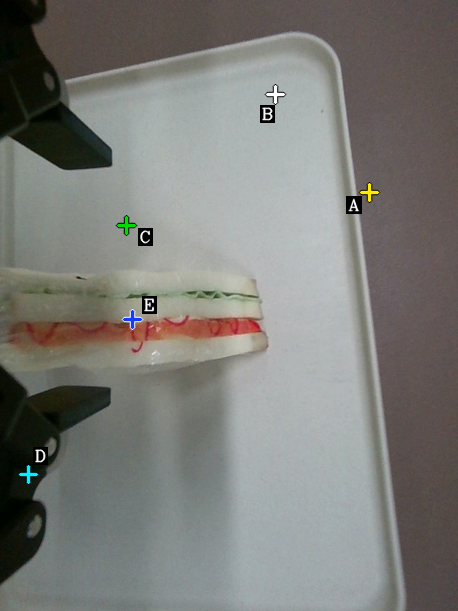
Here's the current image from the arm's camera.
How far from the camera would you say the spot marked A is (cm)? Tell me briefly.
Around 24.1 cm.
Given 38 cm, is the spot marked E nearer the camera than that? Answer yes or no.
Yes.
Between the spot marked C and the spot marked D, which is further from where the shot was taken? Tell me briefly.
the spot marked C
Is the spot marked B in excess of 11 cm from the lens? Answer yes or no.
Yes.
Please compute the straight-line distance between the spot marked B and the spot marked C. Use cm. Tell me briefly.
They're about 13.9 cm apart.
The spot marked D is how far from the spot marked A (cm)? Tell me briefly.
Approximately 23.8 cm.
